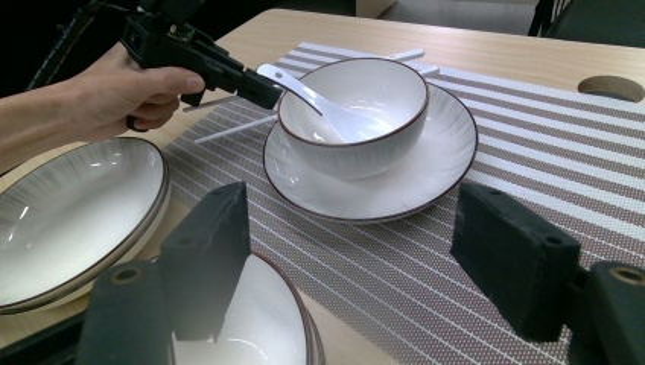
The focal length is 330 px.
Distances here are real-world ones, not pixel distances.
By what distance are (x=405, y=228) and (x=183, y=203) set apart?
209 mm

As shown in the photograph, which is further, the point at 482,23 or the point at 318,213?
the point at 482,23

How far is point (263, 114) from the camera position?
1.288 feet

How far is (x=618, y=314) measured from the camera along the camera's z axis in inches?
2.08

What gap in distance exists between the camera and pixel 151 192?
315mm

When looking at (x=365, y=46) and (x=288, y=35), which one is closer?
(x=365, y=46)

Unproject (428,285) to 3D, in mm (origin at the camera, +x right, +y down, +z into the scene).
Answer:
(71, 68, 219)

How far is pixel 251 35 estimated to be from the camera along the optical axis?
55.9cm

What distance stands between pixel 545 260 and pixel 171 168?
0.361m

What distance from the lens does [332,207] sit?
26.6 cm

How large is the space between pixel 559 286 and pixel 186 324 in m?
0.078

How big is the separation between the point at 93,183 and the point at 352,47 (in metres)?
0.361

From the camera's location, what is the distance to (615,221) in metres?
0.223

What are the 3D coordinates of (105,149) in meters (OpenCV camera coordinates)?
(-0.229, -0.035, 0.348)

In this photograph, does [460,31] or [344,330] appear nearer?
[344,330]

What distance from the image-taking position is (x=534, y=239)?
0.068 meters

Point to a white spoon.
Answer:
(320, 107)

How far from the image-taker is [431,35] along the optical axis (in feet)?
1.453
